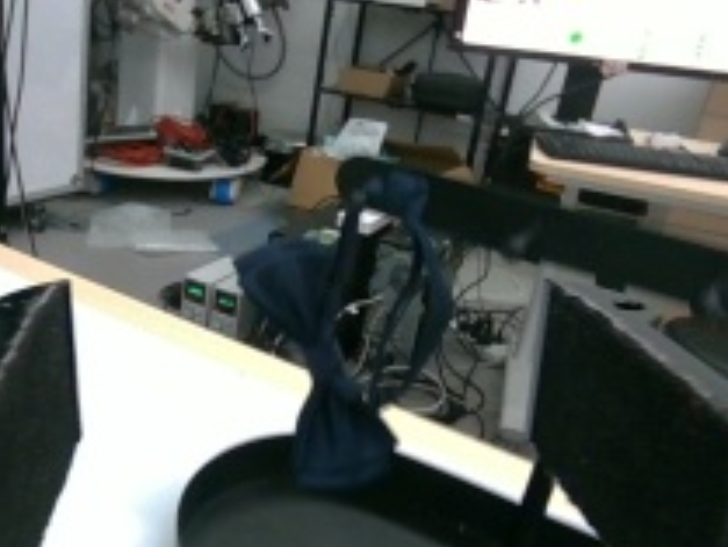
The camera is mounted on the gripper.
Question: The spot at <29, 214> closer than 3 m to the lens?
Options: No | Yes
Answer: Yes

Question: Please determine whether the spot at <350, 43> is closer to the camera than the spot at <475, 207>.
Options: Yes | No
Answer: No

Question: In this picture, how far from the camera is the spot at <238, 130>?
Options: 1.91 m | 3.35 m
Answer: 3.35 m

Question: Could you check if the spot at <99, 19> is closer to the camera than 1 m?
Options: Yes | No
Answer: No

